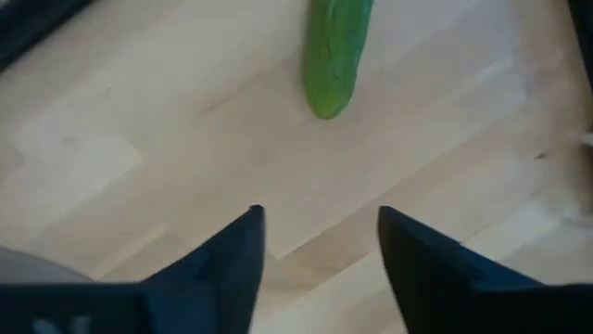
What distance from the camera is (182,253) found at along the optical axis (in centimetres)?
26.5

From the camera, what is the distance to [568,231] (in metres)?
0.287

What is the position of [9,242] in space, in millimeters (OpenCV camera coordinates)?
(-242, 63, 249)

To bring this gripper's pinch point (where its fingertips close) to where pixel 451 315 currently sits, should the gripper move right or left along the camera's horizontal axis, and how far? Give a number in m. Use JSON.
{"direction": "right", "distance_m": 0.023}

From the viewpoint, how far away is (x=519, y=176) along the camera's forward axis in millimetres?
264

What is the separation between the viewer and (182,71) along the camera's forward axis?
215 mm

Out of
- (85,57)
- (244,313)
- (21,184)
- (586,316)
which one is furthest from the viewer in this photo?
(21,184)

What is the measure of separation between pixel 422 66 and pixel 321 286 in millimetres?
214

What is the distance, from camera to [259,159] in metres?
0.241

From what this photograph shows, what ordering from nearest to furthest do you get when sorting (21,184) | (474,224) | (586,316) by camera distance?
1. (586,316)
2. (21,184)
3. (474,224)

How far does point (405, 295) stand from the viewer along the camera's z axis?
86mm

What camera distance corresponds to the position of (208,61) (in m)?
0.214

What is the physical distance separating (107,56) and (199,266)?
0.209 metres

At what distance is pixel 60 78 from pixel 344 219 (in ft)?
0.798

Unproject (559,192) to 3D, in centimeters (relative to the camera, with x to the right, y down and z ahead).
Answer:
(24.2, 2.3, 27.2)

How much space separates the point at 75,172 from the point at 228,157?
121 mm

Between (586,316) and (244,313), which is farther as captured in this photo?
(244,313)

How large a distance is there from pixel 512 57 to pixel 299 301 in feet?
0.916

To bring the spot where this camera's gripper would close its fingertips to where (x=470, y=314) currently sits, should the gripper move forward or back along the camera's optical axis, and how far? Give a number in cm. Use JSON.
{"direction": "back", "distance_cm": 5.0}

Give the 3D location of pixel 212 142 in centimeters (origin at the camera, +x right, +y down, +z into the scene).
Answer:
(-6.6, -2.0, 23.4)

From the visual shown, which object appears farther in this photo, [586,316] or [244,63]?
[244,63]

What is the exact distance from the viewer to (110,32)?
0.665 feet

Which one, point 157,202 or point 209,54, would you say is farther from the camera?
point 157,202

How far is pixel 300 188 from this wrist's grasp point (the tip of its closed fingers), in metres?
0.143

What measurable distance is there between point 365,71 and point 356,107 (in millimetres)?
27

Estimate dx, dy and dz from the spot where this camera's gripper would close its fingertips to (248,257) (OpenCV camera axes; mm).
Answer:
(-22, 4, -35)

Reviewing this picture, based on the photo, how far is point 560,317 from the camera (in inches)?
1.63
